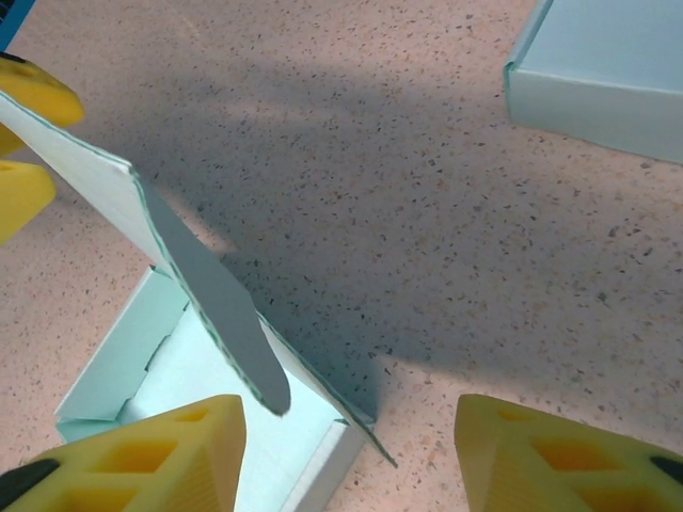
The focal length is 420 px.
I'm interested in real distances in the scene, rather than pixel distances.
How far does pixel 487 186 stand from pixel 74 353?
1.007 feet

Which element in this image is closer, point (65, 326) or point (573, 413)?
point (573, 413)

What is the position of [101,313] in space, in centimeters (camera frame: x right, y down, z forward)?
(-17.9, 3.9, 30.8)

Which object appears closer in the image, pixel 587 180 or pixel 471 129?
pixel 587 180

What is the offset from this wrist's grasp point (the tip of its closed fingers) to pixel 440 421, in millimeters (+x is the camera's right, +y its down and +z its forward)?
(44, 41, 101)

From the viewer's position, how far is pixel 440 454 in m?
0.19

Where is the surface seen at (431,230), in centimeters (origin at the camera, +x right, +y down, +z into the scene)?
(4.8, -1.6, 22.7)

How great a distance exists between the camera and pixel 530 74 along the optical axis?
19.0 cm

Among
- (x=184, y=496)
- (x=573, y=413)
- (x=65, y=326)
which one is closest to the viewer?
(x=184, y=496)

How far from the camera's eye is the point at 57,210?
37.5 centimetres

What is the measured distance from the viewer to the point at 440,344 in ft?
0.68

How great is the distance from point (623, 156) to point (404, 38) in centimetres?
15.7

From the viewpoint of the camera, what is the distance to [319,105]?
0.29 metres

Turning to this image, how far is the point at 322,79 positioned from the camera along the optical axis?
0.30 m

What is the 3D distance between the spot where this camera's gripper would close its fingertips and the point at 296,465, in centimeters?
14.1

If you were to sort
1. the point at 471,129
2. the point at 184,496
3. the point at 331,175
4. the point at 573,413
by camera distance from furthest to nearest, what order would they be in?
the point at 331,175 > the point at 471,129 > the point at 573,413 > the point at 184,496

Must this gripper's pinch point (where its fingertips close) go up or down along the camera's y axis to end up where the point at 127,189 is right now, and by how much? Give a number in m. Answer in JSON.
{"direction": "up", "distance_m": 0.046}

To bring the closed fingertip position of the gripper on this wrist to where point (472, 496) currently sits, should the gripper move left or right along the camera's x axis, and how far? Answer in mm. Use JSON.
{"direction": "right", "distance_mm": 25}

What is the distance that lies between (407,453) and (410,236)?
4.34 inches

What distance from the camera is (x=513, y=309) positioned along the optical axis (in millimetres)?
197

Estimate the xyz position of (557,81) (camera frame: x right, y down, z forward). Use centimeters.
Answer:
(9.6, -8.0, 18.5)

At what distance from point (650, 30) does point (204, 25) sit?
34.9cm

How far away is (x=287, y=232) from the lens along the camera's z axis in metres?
0.26

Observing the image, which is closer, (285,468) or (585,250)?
(585,250)

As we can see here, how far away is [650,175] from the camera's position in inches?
7.59

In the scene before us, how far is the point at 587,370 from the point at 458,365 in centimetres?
5.4

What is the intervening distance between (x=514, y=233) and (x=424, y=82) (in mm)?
116
